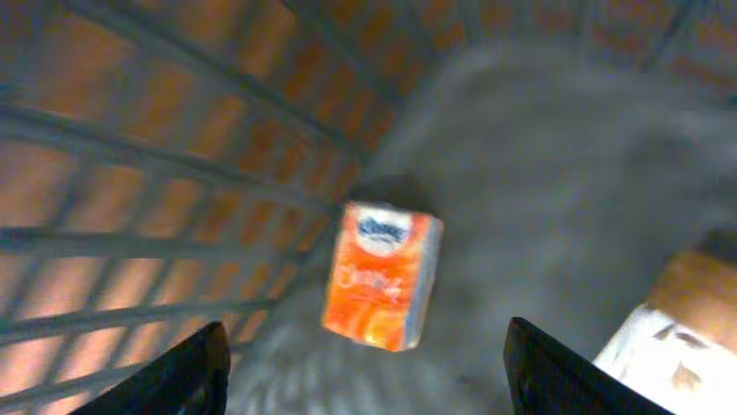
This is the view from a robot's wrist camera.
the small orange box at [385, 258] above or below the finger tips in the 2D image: Above.
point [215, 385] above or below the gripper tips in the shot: Below.
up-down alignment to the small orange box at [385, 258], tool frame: Down 4.2 cm.
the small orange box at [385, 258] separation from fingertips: 11.0 cm.
